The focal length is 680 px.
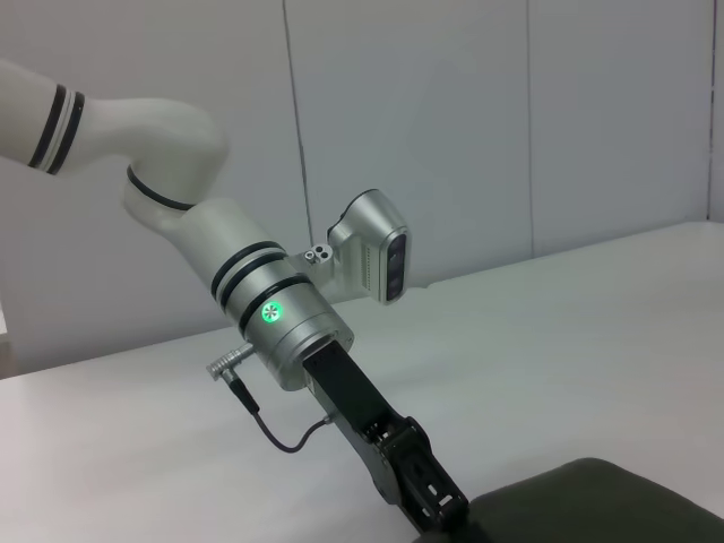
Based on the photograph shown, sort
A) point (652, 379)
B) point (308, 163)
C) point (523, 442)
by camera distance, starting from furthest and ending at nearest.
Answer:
point (308, 163) → point (652, 379) → point (523, 442)

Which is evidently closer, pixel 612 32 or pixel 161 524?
pixel 161 524

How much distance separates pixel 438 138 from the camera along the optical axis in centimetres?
101.1

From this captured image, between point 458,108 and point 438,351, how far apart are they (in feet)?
1.36

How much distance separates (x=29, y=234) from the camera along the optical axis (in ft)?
2.71

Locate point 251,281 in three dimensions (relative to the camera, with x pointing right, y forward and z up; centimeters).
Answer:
(-8.0, 47.2, -0.5)

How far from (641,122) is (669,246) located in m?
0.21

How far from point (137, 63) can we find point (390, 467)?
0.62 m

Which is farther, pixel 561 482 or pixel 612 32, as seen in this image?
pixel 612 32

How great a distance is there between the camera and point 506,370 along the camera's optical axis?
0.70 meters

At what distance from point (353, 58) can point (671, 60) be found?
56.6 cm

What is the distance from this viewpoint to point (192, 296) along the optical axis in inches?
36.27

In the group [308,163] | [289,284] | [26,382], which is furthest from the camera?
[308,163]

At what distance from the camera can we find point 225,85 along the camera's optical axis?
87.1 centimetres

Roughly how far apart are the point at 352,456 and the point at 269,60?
546mm

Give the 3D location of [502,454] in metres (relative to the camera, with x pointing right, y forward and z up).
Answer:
(0.105, 0.538, -0.141)

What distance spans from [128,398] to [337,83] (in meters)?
0.49

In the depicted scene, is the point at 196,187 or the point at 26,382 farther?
the point at 26,382

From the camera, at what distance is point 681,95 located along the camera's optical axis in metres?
1.17

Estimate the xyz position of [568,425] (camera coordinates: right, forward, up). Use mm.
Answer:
(166, 574, -127)

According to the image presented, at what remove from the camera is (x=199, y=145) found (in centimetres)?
49.2

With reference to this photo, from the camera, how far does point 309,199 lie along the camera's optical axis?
954 mm

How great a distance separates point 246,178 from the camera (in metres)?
0.91
